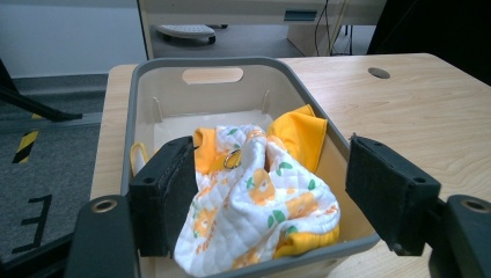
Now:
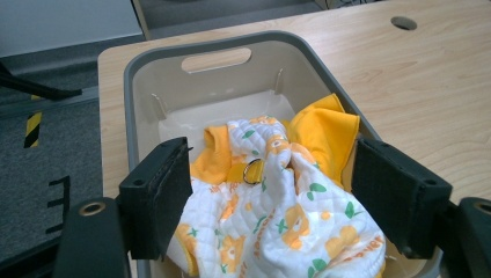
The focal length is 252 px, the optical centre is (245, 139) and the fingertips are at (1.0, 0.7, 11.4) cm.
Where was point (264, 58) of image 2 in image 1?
[254, 79]
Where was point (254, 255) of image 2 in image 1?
[223, 208]
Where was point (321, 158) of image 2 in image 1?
[292, 148]
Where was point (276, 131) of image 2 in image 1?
[256, 128]
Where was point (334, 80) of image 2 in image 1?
[310, 95]
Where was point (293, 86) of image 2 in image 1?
[277, 105]
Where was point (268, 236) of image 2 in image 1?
[237, 190]
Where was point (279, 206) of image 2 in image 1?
[249, 167]
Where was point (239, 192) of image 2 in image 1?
[218, 178]
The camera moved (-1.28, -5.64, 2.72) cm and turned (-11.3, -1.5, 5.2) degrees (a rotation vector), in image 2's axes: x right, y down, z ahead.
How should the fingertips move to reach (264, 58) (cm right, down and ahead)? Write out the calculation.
Match in image 1: (254, 79)
Lens distortion: small
Corrected for the turn = (254, 79) rotated by (11.3, 1.5, -5.2) degrees = (253, 22)
Shift in y = 22 - 58 = -36 px
Pixels from centre = 22 - 139 = -117 px
Depth = (focal length · move down - pixels from centre · move ahead) / shift = (252 · (-5.64) - (-117) · 2.72) / (-36) = (-1421.28 - (-318.24)) / (-36) = -1103.04 / (-36) = 30.6 cm
Right of the camera = (x - centre x) · depth / focal length = (264 - 245) · 30.6 / 252 = 2.3 cm
Down from the camera = (y - centre y) · depth / focal length = (58 - 139) · 30.6 / 252 = -9.8 cm
Offset = (right, down, depth) - fingertips = (2.3, -9.8, 30.6) - (1.0, 0.7, 11.4) = (1.3, -10.5, 19.2) cm
If I closed now, would that point be between the fingertips? no
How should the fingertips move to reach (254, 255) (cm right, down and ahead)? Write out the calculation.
Match in image 1: (223, 208)
Lens distortion: small
Corrected for the turn = (223, 208) rotated by (11.3, 1.5, -5.2) degrees = (234, 158)
Shift in y = 158 - 255 = -97 px
Pixels from centre = 158 - 139 = 19 px
Depth = (focal length · move down - pixels from centre · move ahead) / shift = (252 · (-5.64) - 19 · 2.72) / (-97) = (-1421.28 - 51.68) / (-97) = -1472.96 / (-97) = 15.2 cm
Right of the camera = (x - centre x) · depth / focal length = (254 - 245) · 15.2 / 252 = 0.5 cm
Down from the camera = (y - centre y) · depth / focal length = (255 - 139) · 15.2 / 252 = 7.0 cm
Offset = (right, down, depth) - fingertips = (0.5, 7.0, 15.2) - (1.0, 0.7, 11.4) = (-0.5, 6.3, 3.8) cm
If I closed now, would that point be between the fingertips? no
